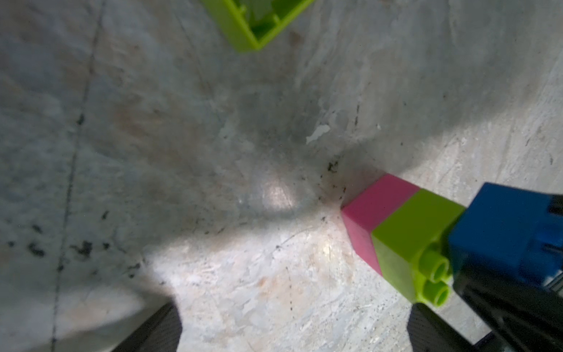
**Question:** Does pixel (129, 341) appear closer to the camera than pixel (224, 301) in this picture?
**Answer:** Yes

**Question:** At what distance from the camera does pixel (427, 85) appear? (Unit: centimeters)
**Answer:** 11.2

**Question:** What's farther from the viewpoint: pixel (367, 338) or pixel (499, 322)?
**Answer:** pixel (367, 338)

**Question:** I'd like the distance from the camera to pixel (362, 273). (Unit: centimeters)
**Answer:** 14.3

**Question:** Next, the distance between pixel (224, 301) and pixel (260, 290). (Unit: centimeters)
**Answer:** 1.6

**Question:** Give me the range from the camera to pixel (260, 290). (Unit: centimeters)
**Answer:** 11.5

